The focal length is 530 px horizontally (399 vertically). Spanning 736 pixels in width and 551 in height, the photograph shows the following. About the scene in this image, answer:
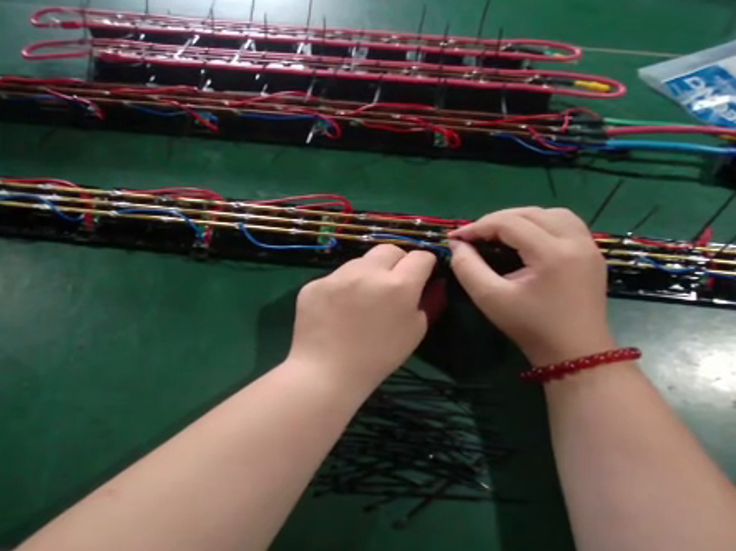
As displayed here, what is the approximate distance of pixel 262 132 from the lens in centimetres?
44.2

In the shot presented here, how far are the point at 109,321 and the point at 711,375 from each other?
40.1 centimetres

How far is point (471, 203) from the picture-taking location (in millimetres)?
420

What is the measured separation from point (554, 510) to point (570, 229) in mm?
212

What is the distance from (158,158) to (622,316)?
39.7 cm

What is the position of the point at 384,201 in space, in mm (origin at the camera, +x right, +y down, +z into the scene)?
(12, -78, 418)

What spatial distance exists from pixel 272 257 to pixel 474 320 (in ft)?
0.498

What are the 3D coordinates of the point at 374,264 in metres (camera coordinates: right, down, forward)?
(0.003, -0.010, 0.328)

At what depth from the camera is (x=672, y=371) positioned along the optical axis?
365 millimetres

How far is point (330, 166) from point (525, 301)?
22.9 centimetres

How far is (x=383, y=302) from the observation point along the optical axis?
304 millimetres

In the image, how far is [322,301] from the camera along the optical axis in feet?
1.033

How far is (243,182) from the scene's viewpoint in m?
0.430

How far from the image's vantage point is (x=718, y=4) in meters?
0.596

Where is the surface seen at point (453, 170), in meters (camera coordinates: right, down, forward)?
(0.070, -0.117, 0.443)

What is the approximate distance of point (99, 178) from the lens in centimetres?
42.3

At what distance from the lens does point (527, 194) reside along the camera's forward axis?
0.431m
